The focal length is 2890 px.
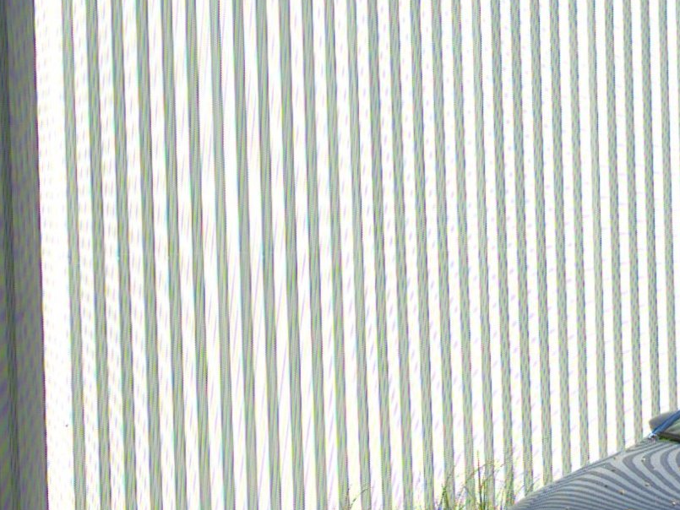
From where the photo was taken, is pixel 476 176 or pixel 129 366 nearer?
pixel 129 366

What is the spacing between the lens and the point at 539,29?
50.2ft

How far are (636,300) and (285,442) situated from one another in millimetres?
2701

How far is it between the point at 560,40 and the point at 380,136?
1425 millimetres

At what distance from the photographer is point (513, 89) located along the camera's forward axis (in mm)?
15129

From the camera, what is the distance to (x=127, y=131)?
13.4 metres

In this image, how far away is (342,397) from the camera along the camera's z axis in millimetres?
14266

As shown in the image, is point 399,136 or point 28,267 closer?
point 28,267

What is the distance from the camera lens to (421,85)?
1467 centimetres

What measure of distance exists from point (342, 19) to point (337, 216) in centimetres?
97

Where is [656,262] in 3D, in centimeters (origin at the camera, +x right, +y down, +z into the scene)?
(174, 4, 1585)

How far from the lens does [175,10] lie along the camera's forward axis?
13.6 m

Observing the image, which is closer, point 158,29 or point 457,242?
point 158,29

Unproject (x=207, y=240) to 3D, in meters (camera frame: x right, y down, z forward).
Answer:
(-0.62, -0.07, 13.69)

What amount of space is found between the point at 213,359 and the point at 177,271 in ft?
1.59

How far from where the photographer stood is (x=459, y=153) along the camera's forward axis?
14845mm

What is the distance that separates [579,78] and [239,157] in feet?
8.05

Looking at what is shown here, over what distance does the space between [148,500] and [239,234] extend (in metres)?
1.36

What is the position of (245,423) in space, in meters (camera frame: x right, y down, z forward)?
(-0.45, 0.80, 13.84)

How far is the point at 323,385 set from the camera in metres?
14.2

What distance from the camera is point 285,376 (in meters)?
14.0
